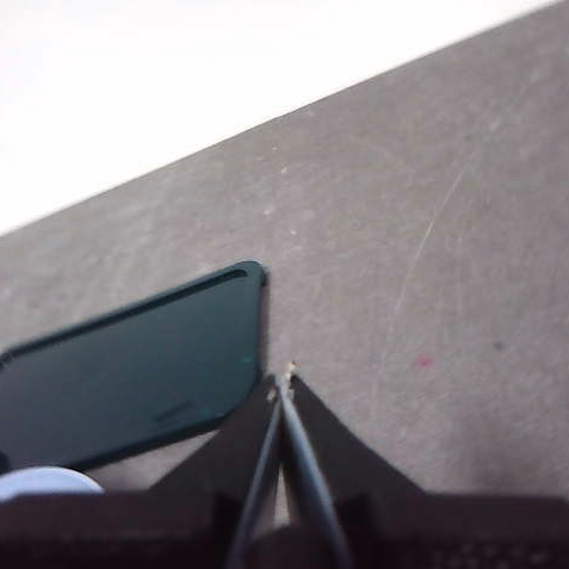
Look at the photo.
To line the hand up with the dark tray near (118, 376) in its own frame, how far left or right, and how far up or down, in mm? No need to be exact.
left by 116; down by 126

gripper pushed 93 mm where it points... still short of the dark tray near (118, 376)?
Yes

